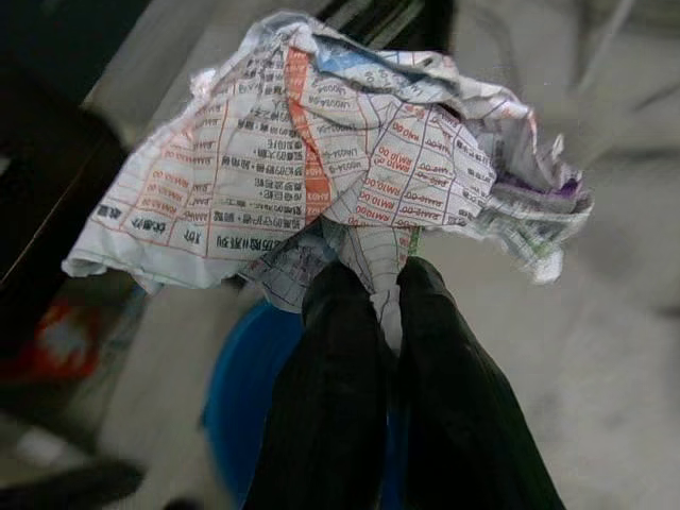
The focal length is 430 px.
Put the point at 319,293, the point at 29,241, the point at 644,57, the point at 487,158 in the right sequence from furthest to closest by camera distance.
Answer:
the point at 644,57
the point at 29,241
the point at 487,158
the point at 319,293

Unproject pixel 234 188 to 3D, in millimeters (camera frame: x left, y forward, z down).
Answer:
(20, 85, -12)

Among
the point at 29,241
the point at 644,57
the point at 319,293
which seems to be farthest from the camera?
the point at 644,57

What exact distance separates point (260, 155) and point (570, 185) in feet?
0.231

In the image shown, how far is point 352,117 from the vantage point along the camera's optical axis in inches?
3.57

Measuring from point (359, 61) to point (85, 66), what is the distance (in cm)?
98.0

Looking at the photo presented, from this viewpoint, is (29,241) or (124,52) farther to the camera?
(124,52)

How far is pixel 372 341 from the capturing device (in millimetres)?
65

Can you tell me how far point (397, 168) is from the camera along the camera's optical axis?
0.295ft

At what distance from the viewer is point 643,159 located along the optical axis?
76.3 centimetres

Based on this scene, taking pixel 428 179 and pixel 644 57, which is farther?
pixel 644 57

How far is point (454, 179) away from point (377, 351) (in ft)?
0.147

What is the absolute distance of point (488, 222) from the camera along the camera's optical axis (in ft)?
0.342

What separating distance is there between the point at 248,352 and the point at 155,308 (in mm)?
310

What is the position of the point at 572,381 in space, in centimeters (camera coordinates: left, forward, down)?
(-33.7, 62.4, 19.0)

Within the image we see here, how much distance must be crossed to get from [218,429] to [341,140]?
429mm

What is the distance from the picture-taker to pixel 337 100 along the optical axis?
92 millimetres

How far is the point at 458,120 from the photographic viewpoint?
101mm

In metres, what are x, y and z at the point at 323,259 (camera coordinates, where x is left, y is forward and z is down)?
(0.003, 0.099, 0.002)

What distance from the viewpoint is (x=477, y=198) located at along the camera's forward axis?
9.3cm

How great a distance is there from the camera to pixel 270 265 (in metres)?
0.101

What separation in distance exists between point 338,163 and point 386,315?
1.26 inches
